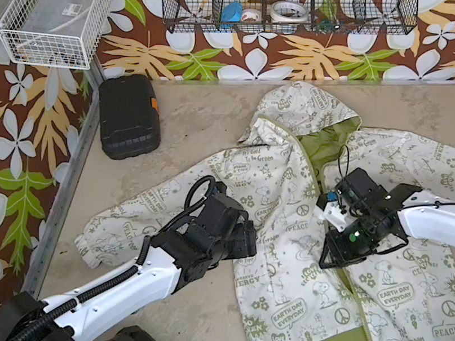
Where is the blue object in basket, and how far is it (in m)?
(232, 12), 0.952 m
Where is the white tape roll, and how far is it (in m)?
(282, 11), 1.007 m
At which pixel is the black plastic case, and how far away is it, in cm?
(128, 105), 110.6 cm
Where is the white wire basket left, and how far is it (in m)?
(53, 9), 0.873 m
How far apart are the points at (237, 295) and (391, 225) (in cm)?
36.6
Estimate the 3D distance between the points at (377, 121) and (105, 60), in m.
0.81
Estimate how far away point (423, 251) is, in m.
0.91
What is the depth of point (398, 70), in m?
1.25
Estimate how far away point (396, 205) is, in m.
0.65
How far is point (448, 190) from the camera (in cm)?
100.2
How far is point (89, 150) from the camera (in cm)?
108.5
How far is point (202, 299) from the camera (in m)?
0.84
